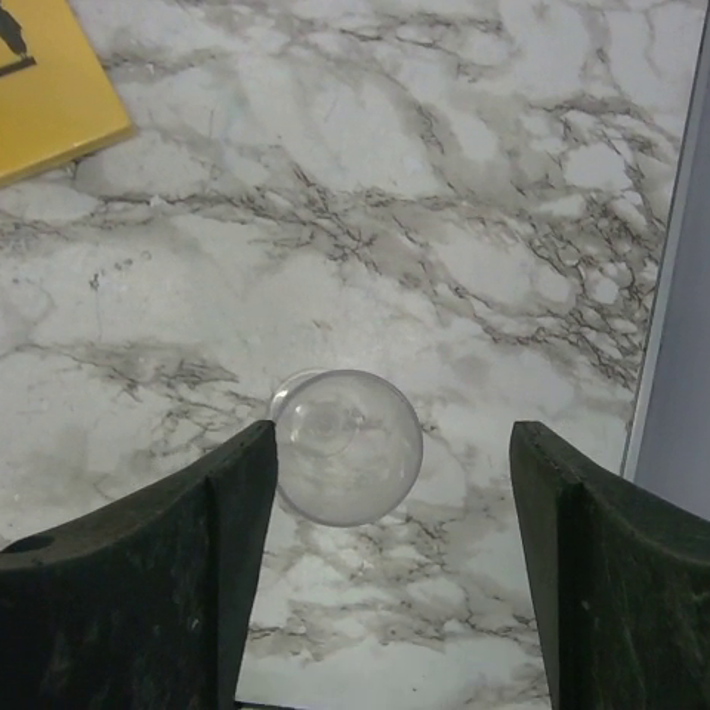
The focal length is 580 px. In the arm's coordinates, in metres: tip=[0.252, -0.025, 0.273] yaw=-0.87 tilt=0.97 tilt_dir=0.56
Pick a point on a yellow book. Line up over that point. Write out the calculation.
Yellow book: at (31, 102)
Going straight down, the gripper lands at: (327, 412)
Error right in the picture ≈ -0.187 m
Error up in the picture ≈ 0.194 m
Picture right, in the arm's axes = (cos(yaw), sin(yaw)) = (cos(-0.87), sin(-0.87)) = (0.645, -0.764)
Picture up, in the arm's axes = (-sin(yaw), cos(yaw)) = (0.764, 0.645)
Move = error right · picture right + error up · picture up = -0.187 · (0.645, -0.764) + 0.194 · (0.764, 0.645) = (0.028, 0.268) m
Target = tip + move = (0.252, -0.025) + (0.028, 0.268) = (0.280, 0.243) m
Length of the move = √(0.028² + 0.268²) = 0.269 m
Already lined up (within 0.02 m)? 0.269 ≥ 0.02, so no
